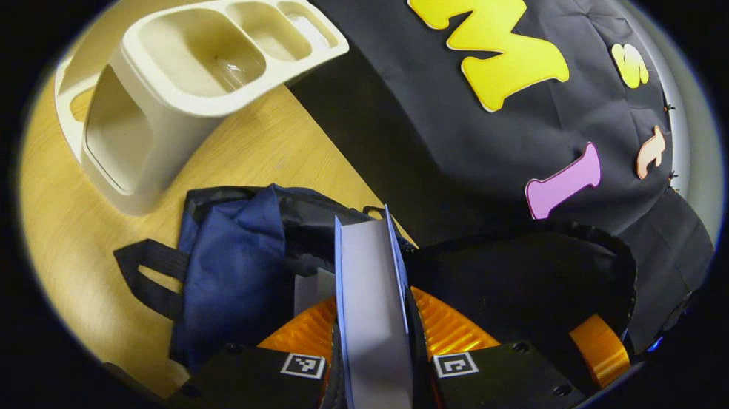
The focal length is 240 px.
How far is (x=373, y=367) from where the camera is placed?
0.292 ft

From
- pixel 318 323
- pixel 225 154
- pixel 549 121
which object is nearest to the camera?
pixel 318 323

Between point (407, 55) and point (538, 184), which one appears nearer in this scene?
point (407, 55)

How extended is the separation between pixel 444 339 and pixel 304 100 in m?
0.493

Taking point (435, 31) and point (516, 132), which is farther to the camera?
point (516, 132)

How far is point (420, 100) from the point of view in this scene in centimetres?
40.8

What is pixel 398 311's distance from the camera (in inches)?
4.31

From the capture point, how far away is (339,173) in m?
0.479

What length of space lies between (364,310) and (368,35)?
0.470m

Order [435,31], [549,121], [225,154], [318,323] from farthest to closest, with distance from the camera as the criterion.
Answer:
[549,121]
[435,31]
[225,154]
[318,323]

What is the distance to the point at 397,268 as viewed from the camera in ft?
0.409

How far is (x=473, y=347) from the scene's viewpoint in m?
0.074

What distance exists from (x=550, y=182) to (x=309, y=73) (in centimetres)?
60.6

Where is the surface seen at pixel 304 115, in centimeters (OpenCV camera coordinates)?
(-13.2, -21.7, 45.8)

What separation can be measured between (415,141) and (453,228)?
0.260 metres

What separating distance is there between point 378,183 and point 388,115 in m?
0.180

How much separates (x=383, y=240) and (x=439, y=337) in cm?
7.1

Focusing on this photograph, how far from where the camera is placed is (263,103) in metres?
0.355

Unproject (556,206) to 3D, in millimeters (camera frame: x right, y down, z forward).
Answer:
(474, 10, 440)

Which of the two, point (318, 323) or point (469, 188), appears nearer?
point (318, 323)

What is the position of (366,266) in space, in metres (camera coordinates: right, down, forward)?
(0.001, 0.040, 0.130)

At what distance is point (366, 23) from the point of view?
1.015ft

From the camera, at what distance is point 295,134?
0.405 meters
